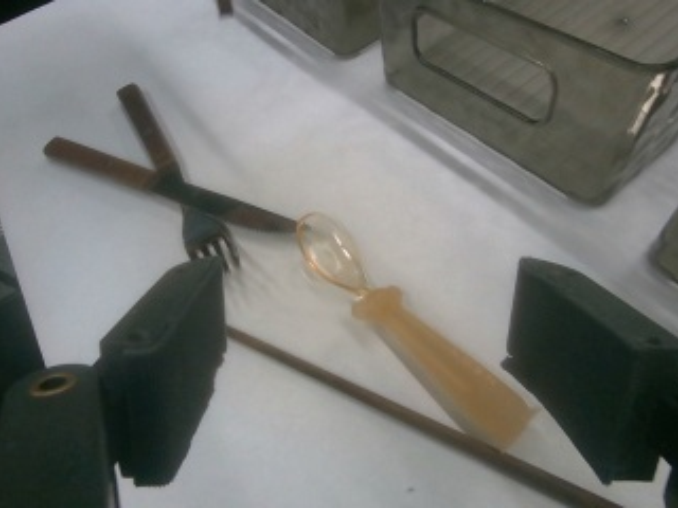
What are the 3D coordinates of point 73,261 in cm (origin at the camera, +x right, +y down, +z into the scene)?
(-14.8, 0.4, 25.2)

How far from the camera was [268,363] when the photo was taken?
0.202 m

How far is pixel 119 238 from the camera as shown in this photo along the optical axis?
0.840 feet

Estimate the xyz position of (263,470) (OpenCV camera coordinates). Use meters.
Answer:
(-0.029, 0.084, 0.177)

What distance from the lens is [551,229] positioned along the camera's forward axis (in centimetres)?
21.6

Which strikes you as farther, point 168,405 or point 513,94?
point 513,94

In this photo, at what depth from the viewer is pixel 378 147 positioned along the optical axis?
0.262m

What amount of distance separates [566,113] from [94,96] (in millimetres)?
316

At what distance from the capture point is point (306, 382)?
19.4cm

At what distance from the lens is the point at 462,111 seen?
0.245 meters

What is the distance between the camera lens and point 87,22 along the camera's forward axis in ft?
1.312

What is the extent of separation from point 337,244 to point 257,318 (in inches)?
2.11

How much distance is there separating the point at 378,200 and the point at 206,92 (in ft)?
0.526

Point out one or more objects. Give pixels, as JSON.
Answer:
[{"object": "see-through spoon", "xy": [407, 327]}]

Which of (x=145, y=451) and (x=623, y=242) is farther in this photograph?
(x=623, y=242)

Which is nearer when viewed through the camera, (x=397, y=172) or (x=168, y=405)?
(x=168, y=405)

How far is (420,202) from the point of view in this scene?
237mm

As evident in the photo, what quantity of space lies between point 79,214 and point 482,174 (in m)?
0.232
